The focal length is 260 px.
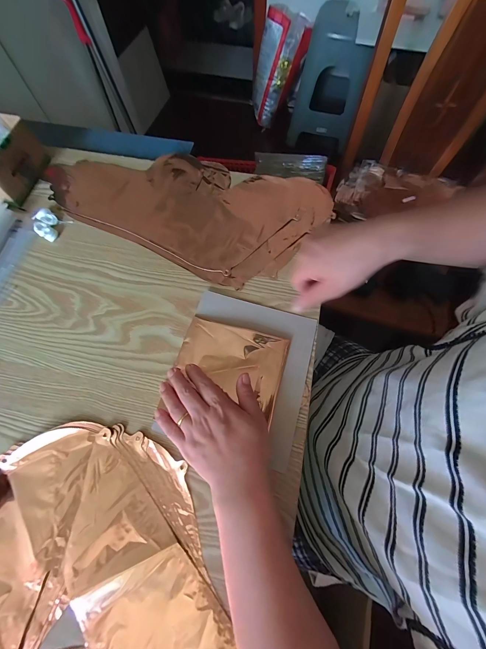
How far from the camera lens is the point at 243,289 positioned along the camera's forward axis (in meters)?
0.39

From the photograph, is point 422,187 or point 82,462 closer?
point 82,462

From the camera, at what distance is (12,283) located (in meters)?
0.40

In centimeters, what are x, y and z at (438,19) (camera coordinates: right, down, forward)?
(95.1, -148.7, 128.0)

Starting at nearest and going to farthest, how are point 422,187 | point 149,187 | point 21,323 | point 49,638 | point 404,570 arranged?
point 404,570 < point 49,638 < point 21,323 < point 149,187 < point 422,187

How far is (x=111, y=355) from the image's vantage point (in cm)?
35.2

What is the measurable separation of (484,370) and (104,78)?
1317mm

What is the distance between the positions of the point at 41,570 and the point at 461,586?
36.5 cm

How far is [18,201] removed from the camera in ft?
1.48

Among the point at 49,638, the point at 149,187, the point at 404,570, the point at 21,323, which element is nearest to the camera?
the point at 404,570

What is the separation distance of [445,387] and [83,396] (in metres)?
0.39

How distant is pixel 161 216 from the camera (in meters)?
0.43

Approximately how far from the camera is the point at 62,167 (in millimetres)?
492

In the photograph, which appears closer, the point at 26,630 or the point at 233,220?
the point at 26,630

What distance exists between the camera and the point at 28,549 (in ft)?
0.90

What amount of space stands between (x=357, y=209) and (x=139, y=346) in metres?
0.69

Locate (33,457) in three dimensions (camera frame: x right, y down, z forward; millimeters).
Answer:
(-240, 153, 302)

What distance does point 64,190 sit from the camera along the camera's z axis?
0.47 metres

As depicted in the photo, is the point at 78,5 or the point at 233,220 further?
the point at 78,5

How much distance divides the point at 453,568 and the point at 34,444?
0.40 metres

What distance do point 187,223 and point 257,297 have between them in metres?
0.17

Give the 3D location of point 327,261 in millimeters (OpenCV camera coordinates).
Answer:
(88, -66, 275)

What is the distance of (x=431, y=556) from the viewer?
0.585 feet
